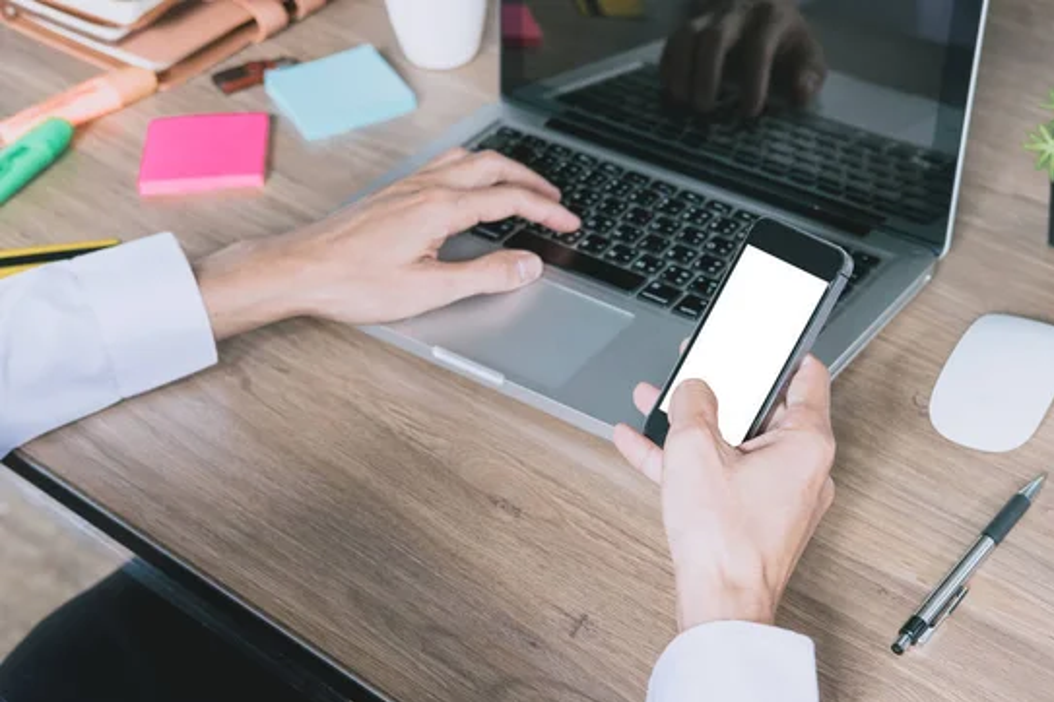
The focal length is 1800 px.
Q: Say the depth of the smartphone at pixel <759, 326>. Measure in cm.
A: 94.0
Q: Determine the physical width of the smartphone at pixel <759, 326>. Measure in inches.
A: 2.2
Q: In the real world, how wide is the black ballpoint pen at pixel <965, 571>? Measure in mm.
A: 9
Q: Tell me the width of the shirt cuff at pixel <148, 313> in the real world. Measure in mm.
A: 83
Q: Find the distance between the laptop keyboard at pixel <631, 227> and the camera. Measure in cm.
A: 110.2
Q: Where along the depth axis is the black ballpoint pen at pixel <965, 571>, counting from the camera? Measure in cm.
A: 92.0
